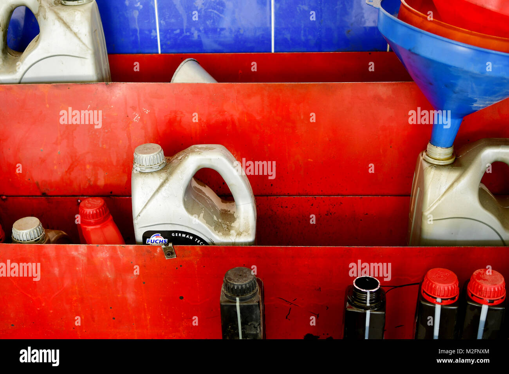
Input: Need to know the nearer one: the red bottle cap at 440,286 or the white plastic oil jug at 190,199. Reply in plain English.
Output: Depth-wise, of the red bottle cap at 440,286 and the white plastic oil jug at 190,199, the nearer is the red bottle cap.
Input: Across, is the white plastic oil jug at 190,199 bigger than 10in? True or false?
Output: false
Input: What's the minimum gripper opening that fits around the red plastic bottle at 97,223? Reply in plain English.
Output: The red plastic bottle at 97,223 has a width of 3in.
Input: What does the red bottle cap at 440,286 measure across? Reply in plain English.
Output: A grasp on the red bottle cap at 440,286 requires a jaw opening of about 2in.
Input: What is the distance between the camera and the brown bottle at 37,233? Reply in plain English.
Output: The distance between the lens and the brown bottle at 37,233 is 44in.
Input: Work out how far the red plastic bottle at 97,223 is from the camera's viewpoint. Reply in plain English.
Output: The red plastic bottle at 97,223 sits 45in from the camera.
